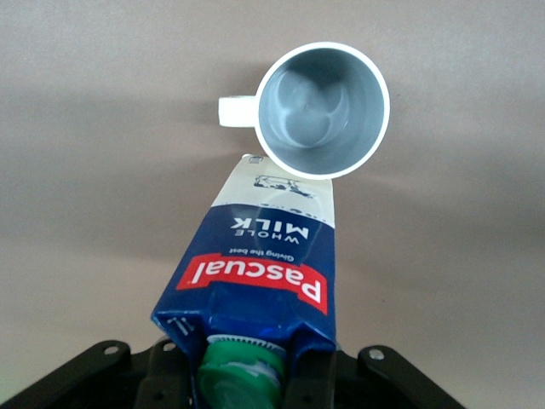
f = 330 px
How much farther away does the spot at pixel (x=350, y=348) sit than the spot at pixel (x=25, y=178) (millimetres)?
About 64 millimeters.
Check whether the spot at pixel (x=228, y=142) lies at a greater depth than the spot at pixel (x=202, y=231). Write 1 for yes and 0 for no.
1
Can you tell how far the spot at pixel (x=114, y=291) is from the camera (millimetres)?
About 355 millimeters.
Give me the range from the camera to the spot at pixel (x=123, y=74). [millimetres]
About 281 millimeters.
